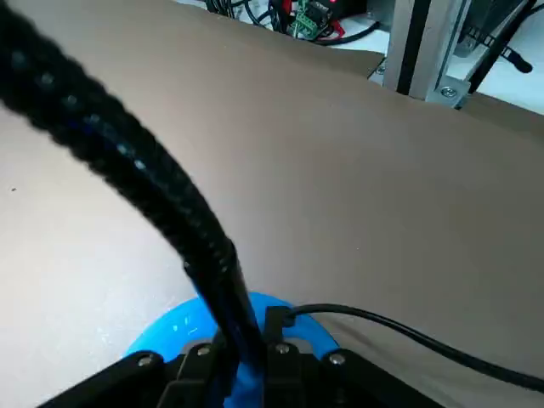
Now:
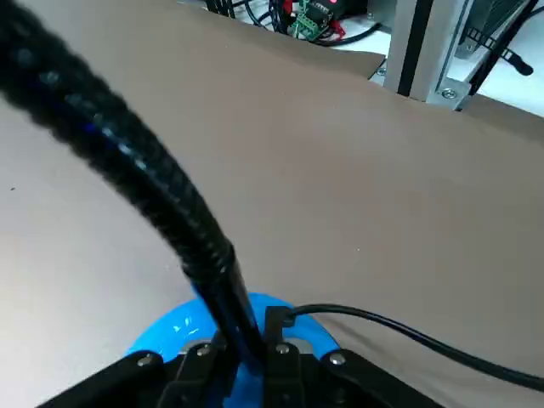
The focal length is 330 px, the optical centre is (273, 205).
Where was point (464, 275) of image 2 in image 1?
[464, 274]
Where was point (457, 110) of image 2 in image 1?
[457, 108]
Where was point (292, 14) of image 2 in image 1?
[292, 14]
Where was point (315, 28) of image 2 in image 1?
[314, 27]
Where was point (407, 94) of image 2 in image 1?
[406, 93]
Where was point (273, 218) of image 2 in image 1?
[272, 218]
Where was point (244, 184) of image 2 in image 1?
[243, 184]
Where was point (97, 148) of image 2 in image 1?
on the gripper
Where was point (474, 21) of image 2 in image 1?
[474, 19]
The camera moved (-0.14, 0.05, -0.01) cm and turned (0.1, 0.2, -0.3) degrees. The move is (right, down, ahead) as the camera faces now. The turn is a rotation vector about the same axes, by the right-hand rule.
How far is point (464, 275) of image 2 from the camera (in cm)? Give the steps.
Same point in image 1: (464, 274)
Lens distortion: small
With the camera's turn undone = (464, 274) rotated by (-0.1, -0.2, 0.3) degrees = (462, 275)
Parallax in x = 462 − 464 = -2 px, too small to triangulate
Depth by eye ≈ 19.0 cm
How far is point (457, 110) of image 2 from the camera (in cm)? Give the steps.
Same point in image 1: (457, 108)
Lens distortion: small
With the camera's turn undone = (457, 108) rotated by (-0.1, -0.2, 0.3) degrees = (456, 110)
Parallax in x = 456 − 457 = -1 px, too small to triangulate
Depth by eye ≈ 26.0 cm
